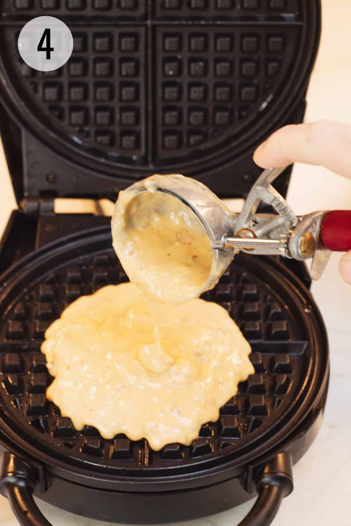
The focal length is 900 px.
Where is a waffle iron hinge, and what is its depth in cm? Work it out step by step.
Pixel: (38, 205)
Edges: (19, 207), (53, 205)
Apparent size = √((53 - 19)² + (207 - 205)²) = 34 px
Real size ≈ 2.7 cm
Depth = focal length × real size / apparent size = 900 × 2.7 / 34 = 71.5 cm
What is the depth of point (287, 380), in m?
0.605
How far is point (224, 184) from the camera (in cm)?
70.5
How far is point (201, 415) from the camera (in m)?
0.578
